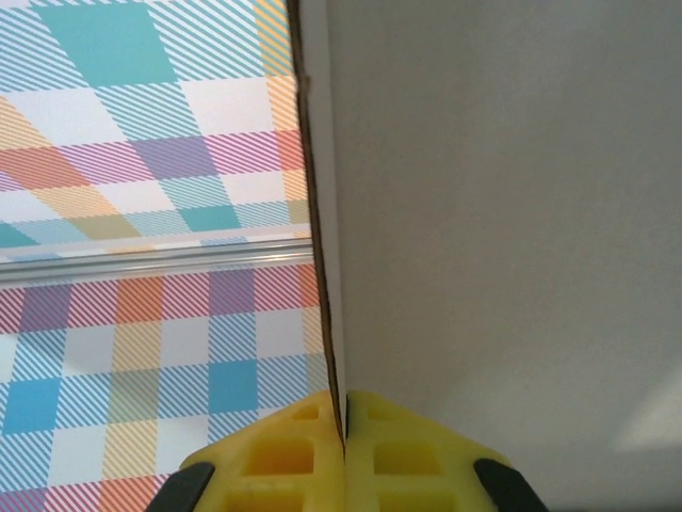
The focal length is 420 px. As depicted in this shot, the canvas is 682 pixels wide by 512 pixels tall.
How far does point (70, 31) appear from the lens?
36.1 cm

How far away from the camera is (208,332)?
2.550 ft

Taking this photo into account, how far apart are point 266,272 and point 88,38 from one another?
1.680 ft

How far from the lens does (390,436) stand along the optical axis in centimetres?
7.1

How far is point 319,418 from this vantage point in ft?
0.259

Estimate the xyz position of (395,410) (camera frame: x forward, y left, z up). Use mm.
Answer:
(81, -12, -29)

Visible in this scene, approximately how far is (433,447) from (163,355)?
78.1 centimetres

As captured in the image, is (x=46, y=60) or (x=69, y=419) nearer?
(x=46, y=60)

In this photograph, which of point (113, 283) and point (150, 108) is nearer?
point (150, 108)

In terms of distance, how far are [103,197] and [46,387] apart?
0.384m

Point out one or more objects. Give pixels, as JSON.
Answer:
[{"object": "paper box", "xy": [501, 213]}]

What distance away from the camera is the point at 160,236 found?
745 mm

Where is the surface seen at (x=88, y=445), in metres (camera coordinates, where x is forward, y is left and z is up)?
(0.704, 0.419, -0.319)

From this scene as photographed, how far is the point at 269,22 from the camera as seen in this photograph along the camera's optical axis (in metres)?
0.371

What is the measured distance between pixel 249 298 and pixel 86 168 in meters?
0.363

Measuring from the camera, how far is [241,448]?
0.223 feet

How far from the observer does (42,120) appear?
1.491 feet

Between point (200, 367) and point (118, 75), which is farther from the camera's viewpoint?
point (200, 367)
